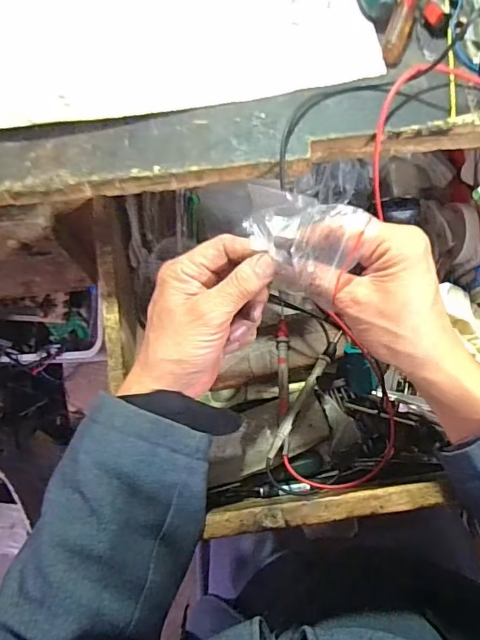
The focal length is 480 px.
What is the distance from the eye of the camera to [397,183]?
19.95 inches

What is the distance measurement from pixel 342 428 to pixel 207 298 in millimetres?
212

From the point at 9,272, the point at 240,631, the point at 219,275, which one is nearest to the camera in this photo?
the point at 240,631

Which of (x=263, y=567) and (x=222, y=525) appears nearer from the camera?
(x=222, y=525)

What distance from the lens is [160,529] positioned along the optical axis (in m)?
0.339

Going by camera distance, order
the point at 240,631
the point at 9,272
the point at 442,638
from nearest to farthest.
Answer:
the point at 240,631 < the point at 442,638 < the point at 9,272

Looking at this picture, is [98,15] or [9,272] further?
[9,272]

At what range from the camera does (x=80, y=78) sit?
1.296 ft

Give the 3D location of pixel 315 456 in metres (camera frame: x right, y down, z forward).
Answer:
(0.074, 0.136, 0.455)

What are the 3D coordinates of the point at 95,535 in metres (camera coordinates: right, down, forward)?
(-0.096, 0.146, 0.317)

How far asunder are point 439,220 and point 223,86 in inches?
9.21

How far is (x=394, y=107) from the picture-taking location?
373 millimetres

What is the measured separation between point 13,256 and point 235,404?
0.833 feet

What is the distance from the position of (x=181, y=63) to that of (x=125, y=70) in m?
0.042

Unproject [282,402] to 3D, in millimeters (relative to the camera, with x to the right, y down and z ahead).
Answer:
(41, 80, 446)

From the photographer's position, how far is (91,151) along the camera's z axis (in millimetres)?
375

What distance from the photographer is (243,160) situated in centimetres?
36.1

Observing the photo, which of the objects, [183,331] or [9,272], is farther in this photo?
[9,272]

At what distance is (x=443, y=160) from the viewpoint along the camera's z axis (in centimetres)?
48.3

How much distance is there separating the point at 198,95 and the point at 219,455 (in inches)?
11.61

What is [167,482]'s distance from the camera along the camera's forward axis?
0.341 metres

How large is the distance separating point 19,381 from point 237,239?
791mm

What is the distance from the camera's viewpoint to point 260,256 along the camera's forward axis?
345 mm
